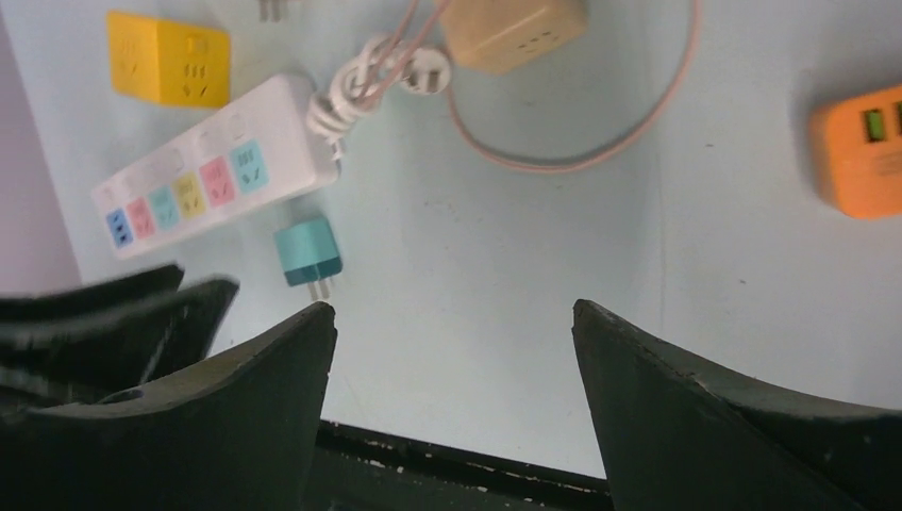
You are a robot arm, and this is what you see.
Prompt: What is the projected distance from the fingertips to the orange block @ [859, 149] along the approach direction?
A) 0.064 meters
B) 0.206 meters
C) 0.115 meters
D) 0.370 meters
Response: A

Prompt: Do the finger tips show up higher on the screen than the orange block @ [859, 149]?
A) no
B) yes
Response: A

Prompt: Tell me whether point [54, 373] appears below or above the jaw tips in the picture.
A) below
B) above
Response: A

